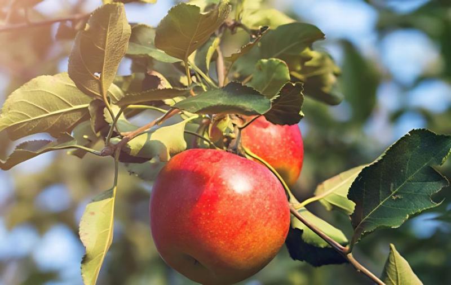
Estimate the distance from the camera to the green leaf at (226, 101). I need it in cm.
Answer: That's 47.1 cm.
Find the depth of the apple at (276, 146). I need it in cm.
Answer: The apple at (276, 146) sits about 58.7 cm away.
